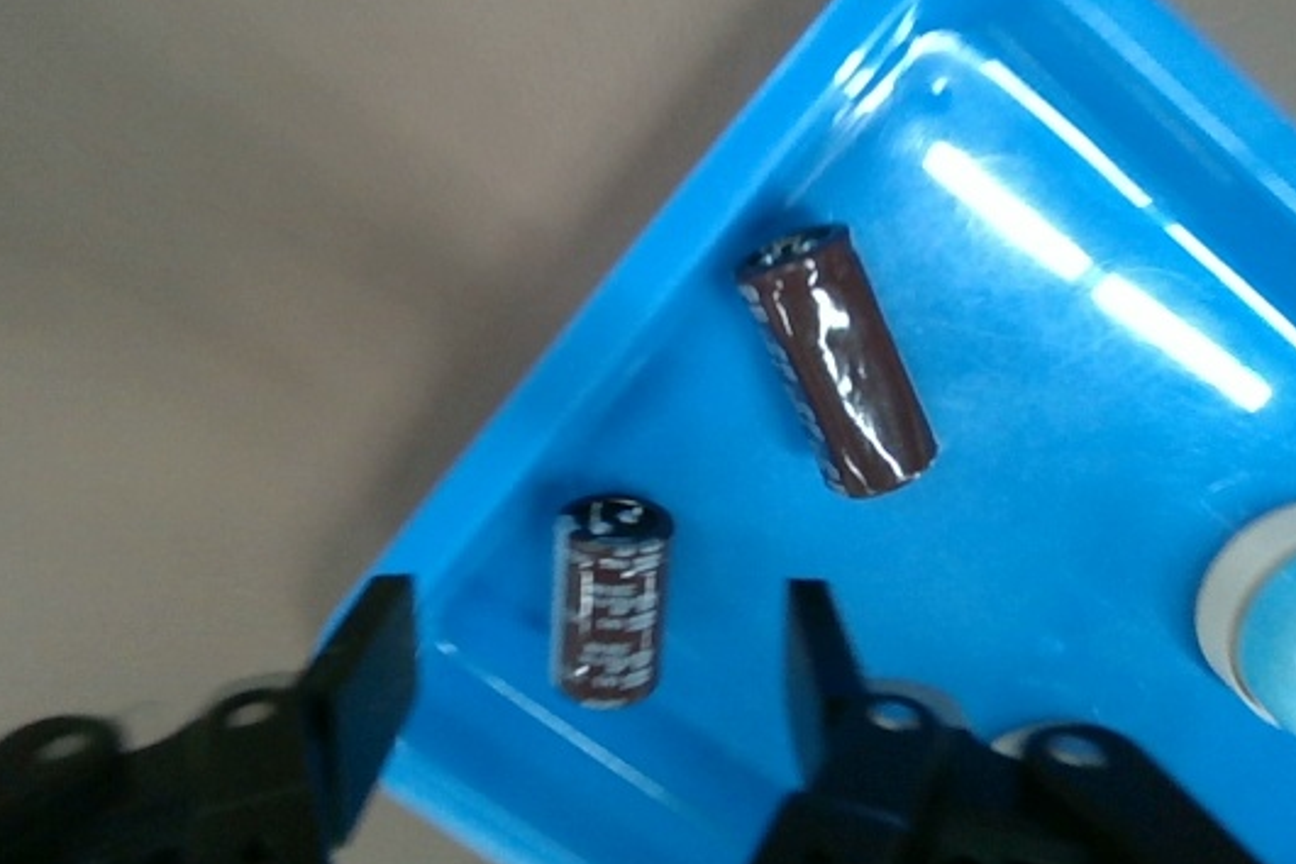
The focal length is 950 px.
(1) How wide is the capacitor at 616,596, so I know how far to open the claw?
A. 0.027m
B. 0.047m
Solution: A
